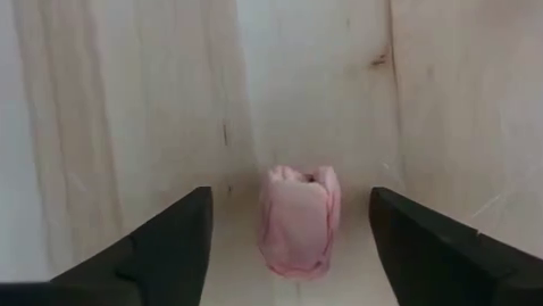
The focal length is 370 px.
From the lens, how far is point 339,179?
0.355ft

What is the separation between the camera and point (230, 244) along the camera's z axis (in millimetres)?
111

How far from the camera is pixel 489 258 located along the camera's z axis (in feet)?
0.217

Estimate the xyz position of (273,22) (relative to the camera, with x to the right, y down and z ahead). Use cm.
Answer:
(0.0, -3.8, 10.7)

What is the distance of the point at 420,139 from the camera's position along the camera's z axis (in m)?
0.107

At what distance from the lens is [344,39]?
0.349 ft

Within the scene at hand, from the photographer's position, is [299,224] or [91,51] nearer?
[299,224]

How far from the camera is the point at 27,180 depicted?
113mm

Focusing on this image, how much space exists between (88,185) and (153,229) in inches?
1.87

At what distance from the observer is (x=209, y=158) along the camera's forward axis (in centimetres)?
11.0

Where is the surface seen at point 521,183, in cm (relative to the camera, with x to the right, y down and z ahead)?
(7.2, 0.9, 10.6)

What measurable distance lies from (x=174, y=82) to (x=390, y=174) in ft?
0.227

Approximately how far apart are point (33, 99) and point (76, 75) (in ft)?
0.052

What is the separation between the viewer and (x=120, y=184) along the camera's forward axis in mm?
112

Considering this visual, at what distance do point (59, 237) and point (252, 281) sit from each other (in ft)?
0.201

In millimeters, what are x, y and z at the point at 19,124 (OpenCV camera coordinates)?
(-78, -9, 113)

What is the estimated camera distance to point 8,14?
111 mm

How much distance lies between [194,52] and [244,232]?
0.055 metres

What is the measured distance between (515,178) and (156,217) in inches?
3.89
